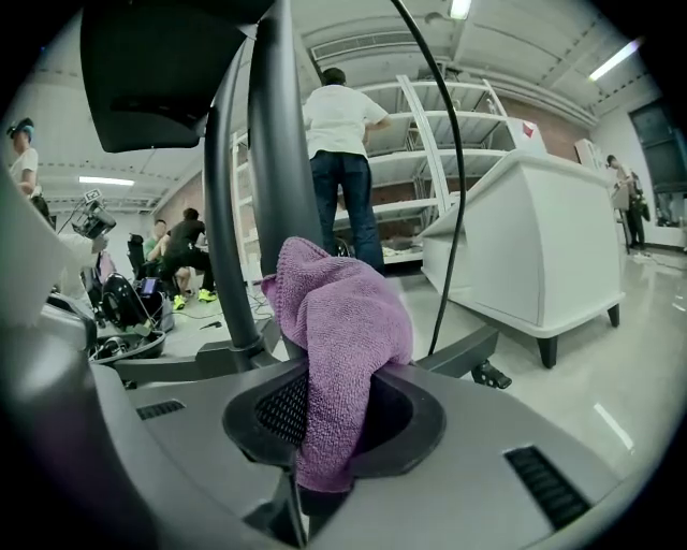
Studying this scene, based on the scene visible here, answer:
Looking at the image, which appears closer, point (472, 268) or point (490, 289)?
point (490, 289)

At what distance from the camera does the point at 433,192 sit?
1.213m

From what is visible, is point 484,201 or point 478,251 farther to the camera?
point 478,251

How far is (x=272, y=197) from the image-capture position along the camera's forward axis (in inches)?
4.35

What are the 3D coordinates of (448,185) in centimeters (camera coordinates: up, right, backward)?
(109.8, 129.9, -158.3)

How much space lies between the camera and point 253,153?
0.108 meters

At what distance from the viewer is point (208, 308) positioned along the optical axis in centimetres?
119.9

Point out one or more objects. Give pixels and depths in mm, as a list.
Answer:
- cloth (335, 345): 84 mm
- post (282, 161): 107 mm
- person (341, 161): 744 mm

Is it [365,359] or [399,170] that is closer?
[365,359]

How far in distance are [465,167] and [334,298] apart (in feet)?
6.929

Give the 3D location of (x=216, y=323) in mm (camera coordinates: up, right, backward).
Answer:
(-229, -600, -661)

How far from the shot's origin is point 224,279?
9.15 inches

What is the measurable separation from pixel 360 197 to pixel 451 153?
106.6 cm

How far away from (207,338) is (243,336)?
59.4 centimetres

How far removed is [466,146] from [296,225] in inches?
102.73

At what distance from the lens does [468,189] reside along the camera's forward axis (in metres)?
1.514

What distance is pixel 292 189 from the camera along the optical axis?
111 mm

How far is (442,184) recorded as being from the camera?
3.524 feet
